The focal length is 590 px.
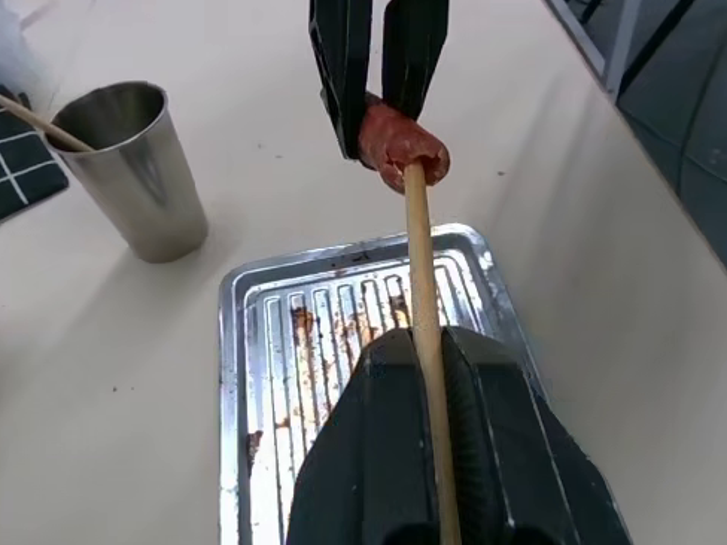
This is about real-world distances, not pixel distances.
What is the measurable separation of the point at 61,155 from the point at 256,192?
0.375 ft

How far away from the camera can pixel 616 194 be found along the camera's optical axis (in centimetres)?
32.4

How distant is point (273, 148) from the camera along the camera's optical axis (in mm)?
402

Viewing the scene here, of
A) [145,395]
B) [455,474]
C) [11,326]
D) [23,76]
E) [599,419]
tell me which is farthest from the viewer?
[23,76]

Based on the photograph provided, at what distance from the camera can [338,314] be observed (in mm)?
291

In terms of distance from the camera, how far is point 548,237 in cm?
31.0

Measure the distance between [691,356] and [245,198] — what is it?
10.30 inches

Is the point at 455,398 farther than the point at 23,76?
No

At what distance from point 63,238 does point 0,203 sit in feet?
0.175

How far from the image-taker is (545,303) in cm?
28.0

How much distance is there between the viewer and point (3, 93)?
0.463 metres

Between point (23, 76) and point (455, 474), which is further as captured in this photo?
point (23, 76)

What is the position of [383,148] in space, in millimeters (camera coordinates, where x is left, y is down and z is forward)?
(-5, -30, 146)

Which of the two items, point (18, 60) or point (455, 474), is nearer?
point (455, 474)

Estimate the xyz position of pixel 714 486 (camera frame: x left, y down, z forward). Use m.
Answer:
(-0.132, 0.080, 0.210)

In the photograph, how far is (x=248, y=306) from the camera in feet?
1.010

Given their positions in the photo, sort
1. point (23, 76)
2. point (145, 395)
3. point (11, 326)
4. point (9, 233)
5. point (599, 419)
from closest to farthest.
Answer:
point (599, 419), point (145, 395), point (11, 326), point (9, 233), point (23, 76)

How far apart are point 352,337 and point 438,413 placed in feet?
0.663

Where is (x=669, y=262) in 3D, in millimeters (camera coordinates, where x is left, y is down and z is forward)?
(-152, -5, 286)

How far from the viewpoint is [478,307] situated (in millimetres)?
281

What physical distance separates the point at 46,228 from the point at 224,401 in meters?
0.195

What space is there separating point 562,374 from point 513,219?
0.334 feet

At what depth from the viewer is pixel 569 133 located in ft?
1.208
